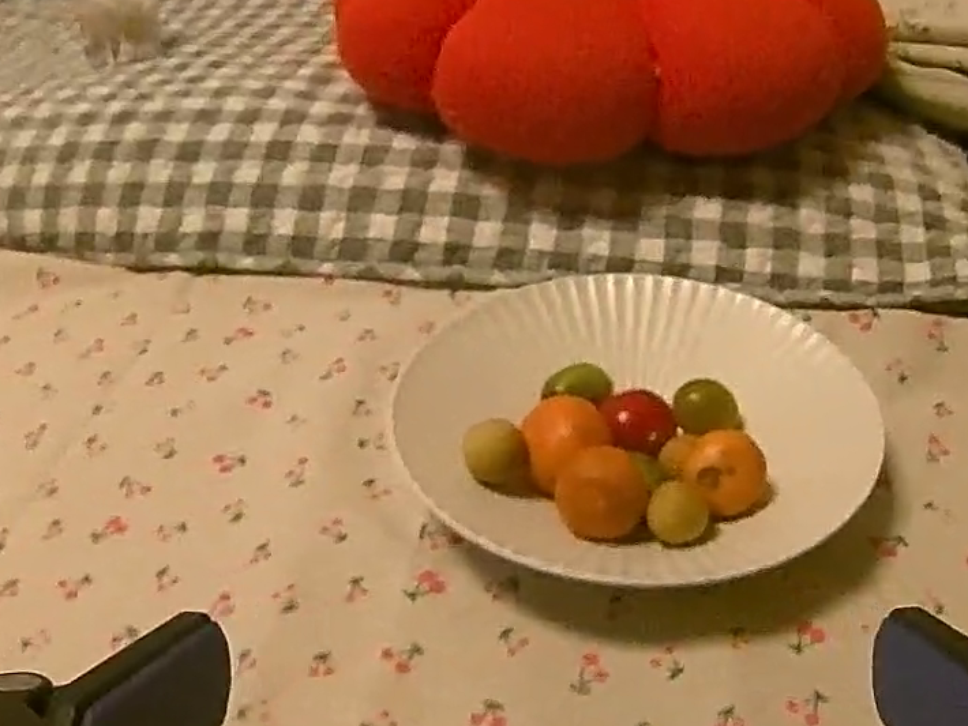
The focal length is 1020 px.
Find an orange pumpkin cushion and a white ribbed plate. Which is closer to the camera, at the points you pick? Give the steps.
Orange pumpkin cushion: pixel (563, 34), depth ≈ 53.9 cm
White ribbed plate: pixel (813, 414), depth ≈ 45.1 cm
Compare the depths: 45.1 < 53.9
Closer: white ribbed plate
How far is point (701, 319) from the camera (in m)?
0.506
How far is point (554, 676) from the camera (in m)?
0.368
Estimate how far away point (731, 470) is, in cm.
40.2
